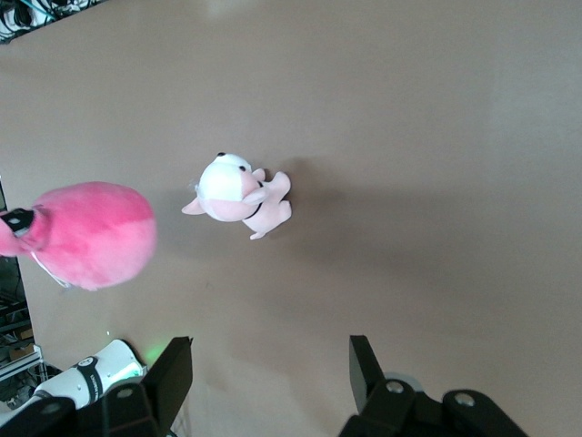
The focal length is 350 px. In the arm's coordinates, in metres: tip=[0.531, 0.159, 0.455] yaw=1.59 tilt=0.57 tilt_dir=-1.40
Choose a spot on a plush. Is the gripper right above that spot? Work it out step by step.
Plush: pixel (233, 193)
Going straight down, the gripper lands at: (441, 207)
Error right in the picture ≈ -0.287 m
Error up in the picture ≈ 0.024 m
Picture right, in the arm's axes = (cos(yaw), sin(yaw)) = (cos(1.59), sin(1.59)) = (-0.019, 1.000)
Picture up, in the arm's axes = (-sin(yaw), cos(yaw)) = (-1.000, -0.019)
Move = error right · picture right + error up · picture up = -0.287 · (-0.019, 1.000) + 0.024 · (-1.000, -0.019) = (-0.019, -0.287) m
Target = tip + move = (0.531, 0.159) + (-0.019, -0.287) = (0.512, -0.128) m
Length of the move = √((-0.019)² + (-0.287)²) = 0.288 m
Lined up (within 0.02 m)? 0.288 ≥ 0.02, so no
